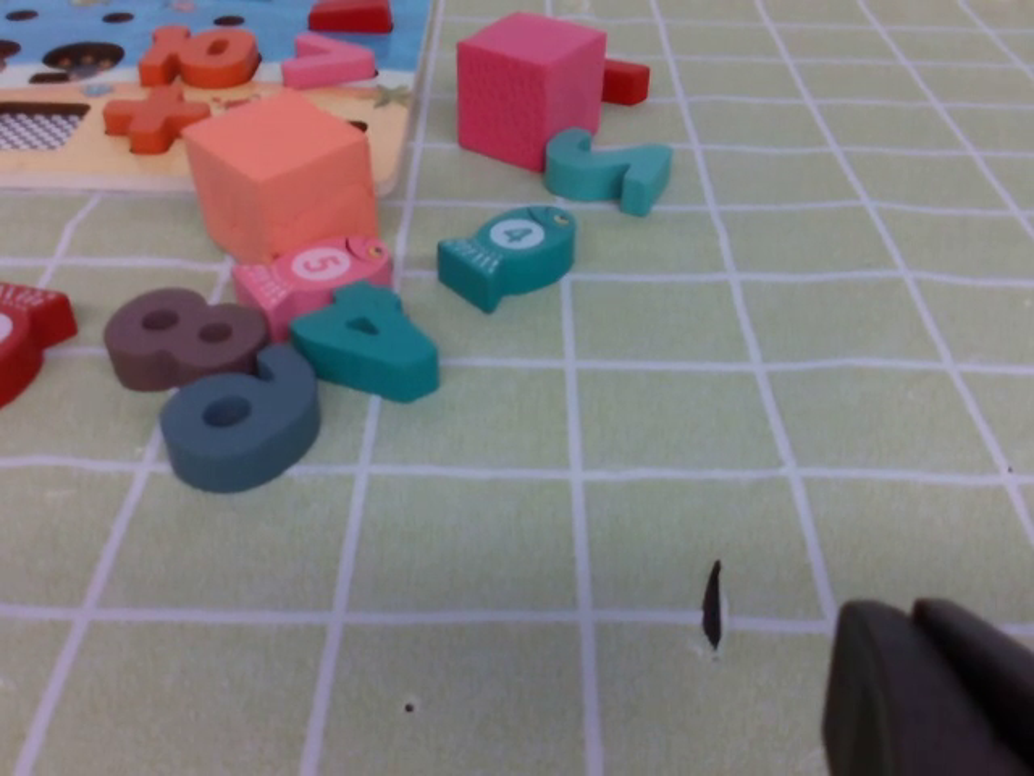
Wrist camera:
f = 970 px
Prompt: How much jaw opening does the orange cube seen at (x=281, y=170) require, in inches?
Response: Around 2.0 inches

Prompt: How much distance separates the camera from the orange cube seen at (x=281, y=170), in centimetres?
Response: Around 25.3 centimetres

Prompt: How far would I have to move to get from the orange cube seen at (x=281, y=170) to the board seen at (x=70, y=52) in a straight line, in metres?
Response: Around 0.188 metres

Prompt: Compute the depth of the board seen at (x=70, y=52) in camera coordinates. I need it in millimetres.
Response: Around 384 millimetres

